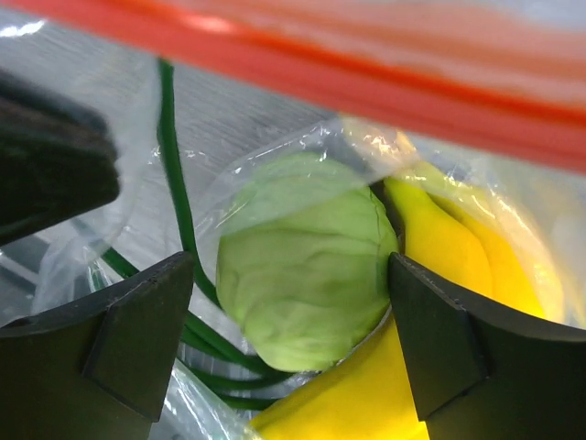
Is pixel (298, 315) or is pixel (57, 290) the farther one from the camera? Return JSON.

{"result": "pixel (57, 290)"}

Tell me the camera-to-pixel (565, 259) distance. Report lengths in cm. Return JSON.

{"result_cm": 20.7}

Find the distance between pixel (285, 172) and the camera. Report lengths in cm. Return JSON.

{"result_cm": 15.1}

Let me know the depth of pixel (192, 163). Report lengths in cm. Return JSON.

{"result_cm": 21.8}

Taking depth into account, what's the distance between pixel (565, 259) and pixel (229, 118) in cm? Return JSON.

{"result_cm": 21.3}

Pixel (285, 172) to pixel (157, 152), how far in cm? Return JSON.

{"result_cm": 10.7}

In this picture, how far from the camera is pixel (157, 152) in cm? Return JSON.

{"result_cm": 21.8}

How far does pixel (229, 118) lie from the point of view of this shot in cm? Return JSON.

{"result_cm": 21.1}

